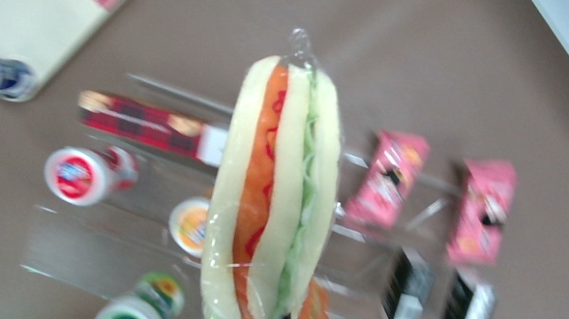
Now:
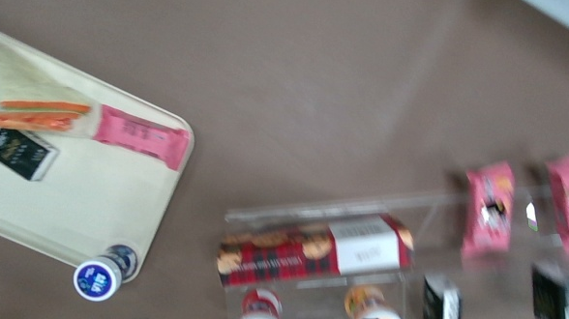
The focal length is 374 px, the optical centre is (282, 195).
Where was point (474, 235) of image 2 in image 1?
[361, 195]
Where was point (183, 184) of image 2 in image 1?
[110, 29]
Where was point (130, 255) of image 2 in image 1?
[24, 74]
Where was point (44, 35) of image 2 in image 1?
out of view
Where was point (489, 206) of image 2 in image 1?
[386, 172]
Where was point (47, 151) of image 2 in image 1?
out of view
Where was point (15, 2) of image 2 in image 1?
out of view
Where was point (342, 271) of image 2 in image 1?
[204, 160]
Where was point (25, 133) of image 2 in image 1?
out of view
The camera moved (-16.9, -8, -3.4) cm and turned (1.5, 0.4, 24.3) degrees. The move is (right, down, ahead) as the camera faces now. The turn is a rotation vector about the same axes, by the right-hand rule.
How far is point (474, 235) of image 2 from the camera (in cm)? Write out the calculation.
Same point in image 1: (361, 195)
Lens distortion: small
With the camera's turn undone = (361, 195) rotated by (-1.5, -0.4, -24.3) degrees = (353, 173)
Shift in x = 353 - 474 = -121 px
Pixels from centre = 353 - 282 = 71 px
Depth = (focal length * move right - pixels from centre * move ahead) / shift = (374 * (-16.9) - 71 * (-3.4)) / (-121) = (-6320.6 - (-241.4)) / (-121) = -6079.2 / (-121) = 50.2 cm
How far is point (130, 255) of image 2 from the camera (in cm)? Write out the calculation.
Same point in image 1: (24, 74)
Lens distortion: small
With the camera's turn undone = (24, 74) rotated by (-1.5, -0.4, -24.3) degrees = (-4, 201)
Shift in x = -4 - 130 = -134 px
Pixels from centre = -4 - 282 = -286 px
Depth = (focal length * move right - pixels from centre * move ahead) / shift = (374 * (-16.9) - (-286) * (-3.4)) / (-134) = (-6320.6 - 972.4) / (-134) = -7293 / (-134) = 54.4 cm
